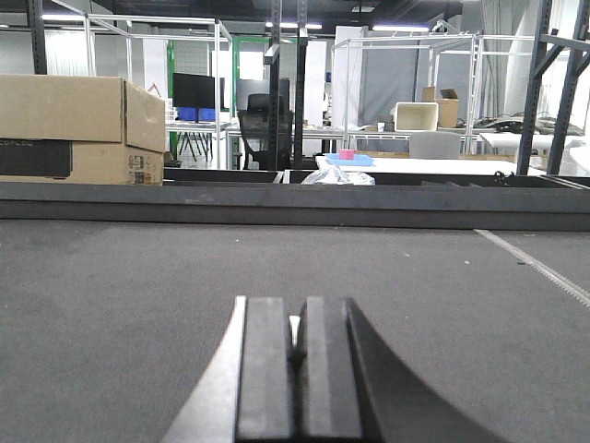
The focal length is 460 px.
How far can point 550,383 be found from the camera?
0.429m

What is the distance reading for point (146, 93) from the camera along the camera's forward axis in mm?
1042

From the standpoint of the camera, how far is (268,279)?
674mm

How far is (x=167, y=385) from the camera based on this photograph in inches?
16.61

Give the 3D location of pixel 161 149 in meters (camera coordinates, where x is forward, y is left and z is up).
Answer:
(1.147, 0.332, 0.145)

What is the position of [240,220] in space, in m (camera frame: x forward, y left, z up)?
(0.958, 0.114, -0.028)

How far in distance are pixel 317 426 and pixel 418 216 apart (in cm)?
92.6

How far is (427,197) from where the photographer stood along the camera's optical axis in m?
0.957

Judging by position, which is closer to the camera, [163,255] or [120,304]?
[120,304]

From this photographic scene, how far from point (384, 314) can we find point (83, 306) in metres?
0.376

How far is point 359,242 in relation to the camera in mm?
861

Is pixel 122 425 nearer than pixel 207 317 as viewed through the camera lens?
Yes

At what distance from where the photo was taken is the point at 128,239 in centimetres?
83.9

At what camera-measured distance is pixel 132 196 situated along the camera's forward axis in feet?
3.094

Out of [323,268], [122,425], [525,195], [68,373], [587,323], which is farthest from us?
[525,195]

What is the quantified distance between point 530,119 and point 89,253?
1.705 meters

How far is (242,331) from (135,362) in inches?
16.03
